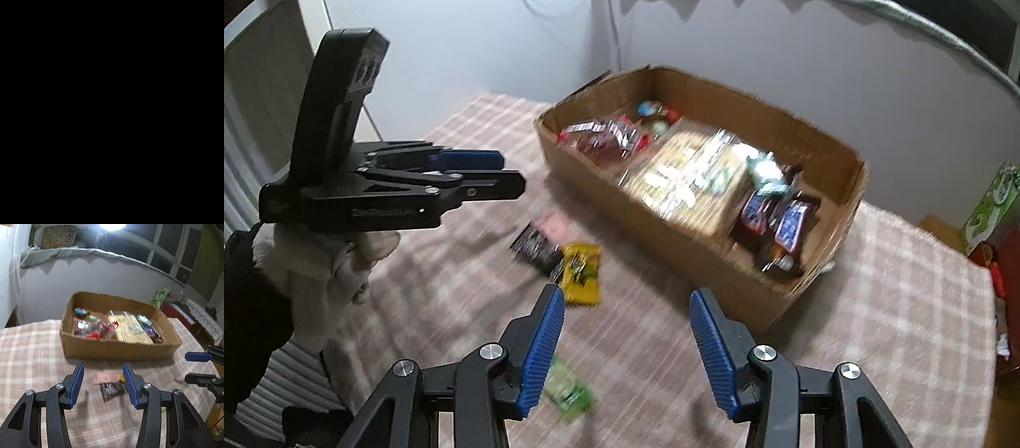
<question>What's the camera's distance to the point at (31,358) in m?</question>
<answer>0.157</answer>
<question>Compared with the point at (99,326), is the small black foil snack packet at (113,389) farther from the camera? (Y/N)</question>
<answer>N</answer>
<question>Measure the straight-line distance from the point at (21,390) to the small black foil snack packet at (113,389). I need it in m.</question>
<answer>0.157</answer>
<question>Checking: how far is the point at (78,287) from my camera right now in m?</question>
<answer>0.592</answer>
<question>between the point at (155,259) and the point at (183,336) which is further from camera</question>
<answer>point at (155,259)</answer>
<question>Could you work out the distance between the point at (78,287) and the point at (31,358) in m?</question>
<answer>0.559</answer>
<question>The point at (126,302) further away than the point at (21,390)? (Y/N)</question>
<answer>Y</answer>
